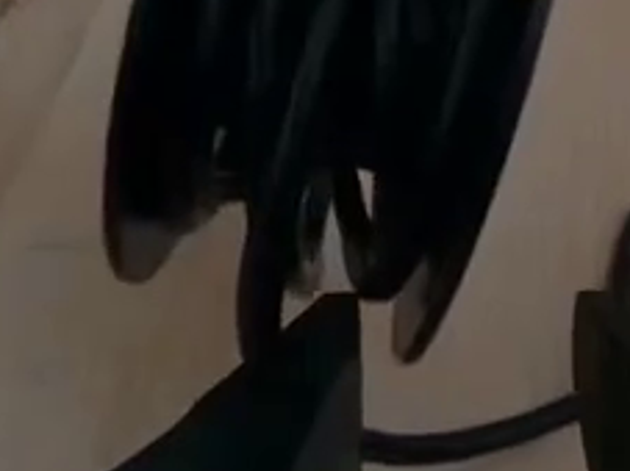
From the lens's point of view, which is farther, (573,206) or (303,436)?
(573,206)

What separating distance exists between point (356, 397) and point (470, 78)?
3.5 cm

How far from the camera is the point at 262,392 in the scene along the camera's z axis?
79 millimetres

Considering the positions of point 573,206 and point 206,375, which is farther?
point 573,206

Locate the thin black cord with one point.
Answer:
[367, 34]

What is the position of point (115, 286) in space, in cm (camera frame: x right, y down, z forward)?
(-3.3, 0.8, 15.2)

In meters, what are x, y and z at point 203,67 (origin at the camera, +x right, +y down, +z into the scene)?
(-0.011, -0.017, 0.093)

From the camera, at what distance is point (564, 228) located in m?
0.18

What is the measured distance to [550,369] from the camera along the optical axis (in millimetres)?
164

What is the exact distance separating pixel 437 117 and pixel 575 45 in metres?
0.13

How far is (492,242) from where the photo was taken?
174mm

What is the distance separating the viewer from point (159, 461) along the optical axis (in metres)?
0.07

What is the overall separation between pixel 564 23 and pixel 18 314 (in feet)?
0.45

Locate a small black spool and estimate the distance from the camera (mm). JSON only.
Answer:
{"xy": [328, 87], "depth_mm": 94}

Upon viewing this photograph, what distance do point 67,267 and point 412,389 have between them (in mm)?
61

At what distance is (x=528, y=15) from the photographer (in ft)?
0.30

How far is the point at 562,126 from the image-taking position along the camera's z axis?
0.19 metres

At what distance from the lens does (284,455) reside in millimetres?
68
